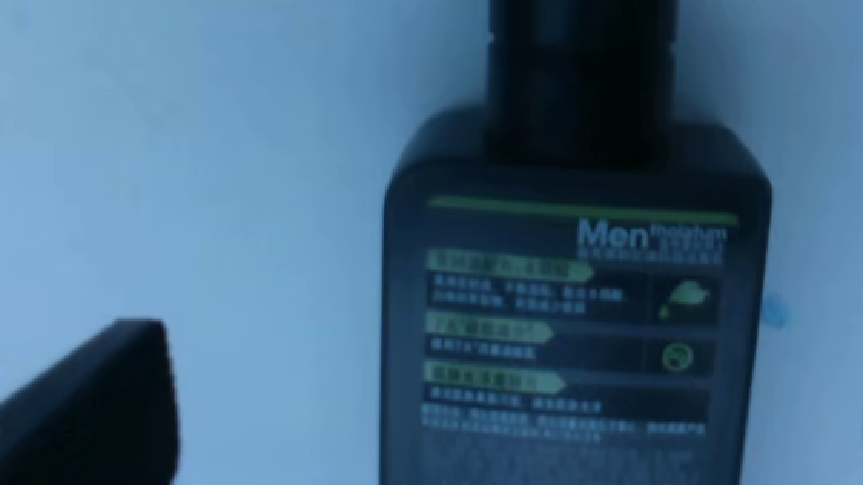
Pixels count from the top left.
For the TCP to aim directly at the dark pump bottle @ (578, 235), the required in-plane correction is 0.010 m right and 0.000 m up.
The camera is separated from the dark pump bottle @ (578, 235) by 0.149 m.
